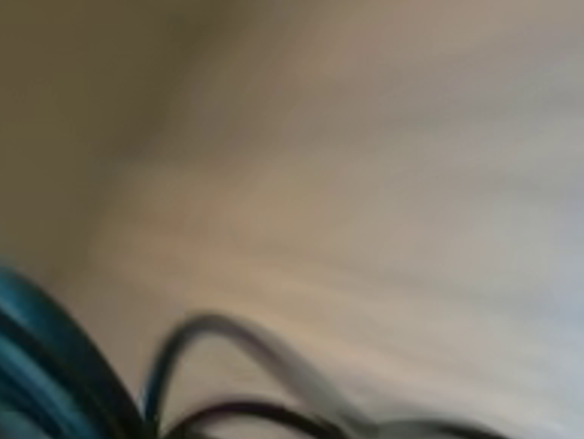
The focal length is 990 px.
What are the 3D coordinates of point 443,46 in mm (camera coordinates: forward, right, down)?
(587, 87, -102)

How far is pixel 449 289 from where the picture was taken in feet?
1.535

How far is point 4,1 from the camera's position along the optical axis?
2.953ft

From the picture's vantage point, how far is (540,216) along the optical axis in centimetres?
44.3

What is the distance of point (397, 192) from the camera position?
0.548m

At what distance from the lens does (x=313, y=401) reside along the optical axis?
510 mm

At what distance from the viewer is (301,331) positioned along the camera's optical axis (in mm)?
555

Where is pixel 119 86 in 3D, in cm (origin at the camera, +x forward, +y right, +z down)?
(95.1, -17.2, -13.1)

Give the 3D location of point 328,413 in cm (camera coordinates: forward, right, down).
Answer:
(49.6, 1.6, 9.6)

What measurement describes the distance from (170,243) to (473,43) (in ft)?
1.047

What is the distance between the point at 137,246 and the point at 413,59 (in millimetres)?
329

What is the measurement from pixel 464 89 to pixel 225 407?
0.227m

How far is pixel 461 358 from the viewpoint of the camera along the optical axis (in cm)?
43.8

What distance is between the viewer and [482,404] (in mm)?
414

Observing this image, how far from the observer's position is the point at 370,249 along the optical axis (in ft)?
1.771
